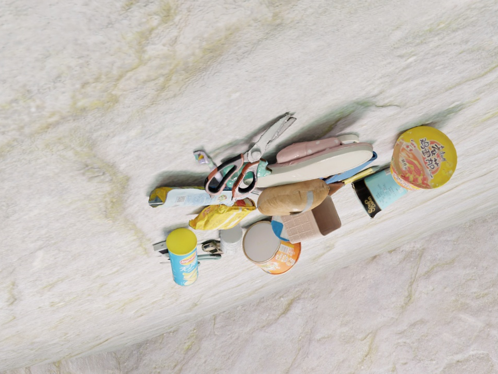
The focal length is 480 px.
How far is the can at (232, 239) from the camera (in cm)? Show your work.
Edges: (231, 227), (231, 254)
Physical span parallel to the image plane ≈ 7.1 cm
Span in pixels = 254 − 227 = 27 px
Depth = focal length × physical span / span in pixels = 480 × 7.1 / 27 = 126.2 cm
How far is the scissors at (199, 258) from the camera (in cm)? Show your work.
Edges: (164, 255), (221, 255)
Physical span parallel to the image plane ≈ 16.5 cm
Span in pixels = 221 − 164 = 57 px
Depth = focal length × physical span / span in pixels = 480 × 16.5 / 57 = 138.9 cm
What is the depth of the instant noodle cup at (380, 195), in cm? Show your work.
Edges: (370, 217), (407, 190)
Physical span parallel to the image plane ≈ 12.1 cm
Span in pixels = √((407 − 370)² + (217 − 190)²) = 46 px
Depth = focal length × physical span / span in pixels = 480 × 12.1 / 46 = 126.3 cm
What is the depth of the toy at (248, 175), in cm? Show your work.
Edges: (222, 173), (268, 162)
Physical span parallel to the image plane ≈ 8.5 cm
Span in pixels = √((268 − 222)² + (173 − 162)²) = 47 px
Depth = focal length × physical span / span in pixels = 480 × 8.5 / 47 = 86.8 cm
